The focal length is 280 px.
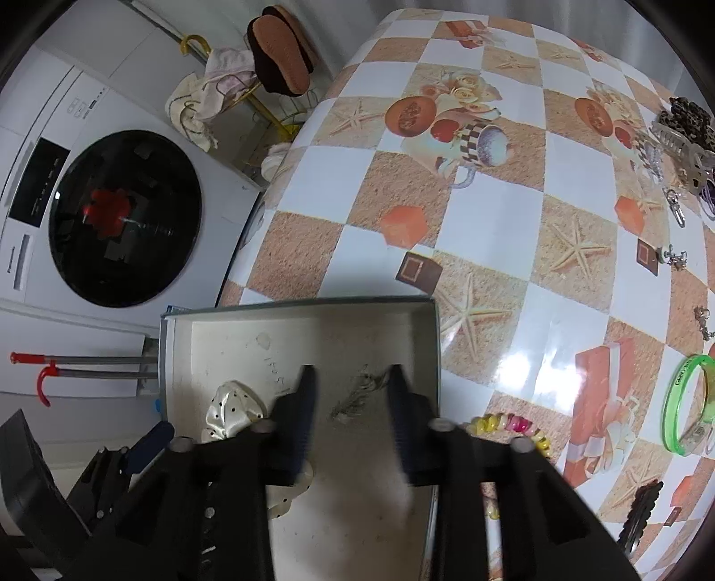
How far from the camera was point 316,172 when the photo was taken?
198 millimetres

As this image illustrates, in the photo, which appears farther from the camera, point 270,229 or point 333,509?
point 270,229

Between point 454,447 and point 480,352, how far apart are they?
0.282 feet

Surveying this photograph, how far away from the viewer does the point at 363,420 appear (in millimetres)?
154

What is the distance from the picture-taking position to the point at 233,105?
47.9 centimetres

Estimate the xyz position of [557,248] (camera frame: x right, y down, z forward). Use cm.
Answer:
(12.8, -3.5, 13.1)

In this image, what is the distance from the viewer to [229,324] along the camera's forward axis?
0.201 m

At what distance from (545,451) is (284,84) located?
733 mm

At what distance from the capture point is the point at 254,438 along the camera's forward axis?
0.075 metres

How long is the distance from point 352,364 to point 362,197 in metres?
0.112

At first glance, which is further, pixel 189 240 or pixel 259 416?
pixel 189 240

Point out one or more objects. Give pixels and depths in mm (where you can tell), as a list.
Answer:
- box [215,340]: 204 mm
- small metal hair clip [362,389]: 157 mm
- green bangle [688,411]
- bead bracelet [510,425]
- checkered table [492,215]: 149 mm

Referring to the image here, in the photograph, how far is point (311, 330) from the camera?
0.174 meters

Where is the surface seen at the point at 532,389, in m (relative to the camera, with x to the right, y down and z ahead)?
(0.104, 0.048, 0.126)

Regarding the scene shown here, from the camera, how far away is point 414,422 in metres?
0.085

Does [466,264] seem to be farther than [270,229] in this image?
No

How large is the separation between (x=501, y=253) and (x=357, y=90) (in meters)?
0.200

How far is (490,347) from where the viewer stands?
140mm
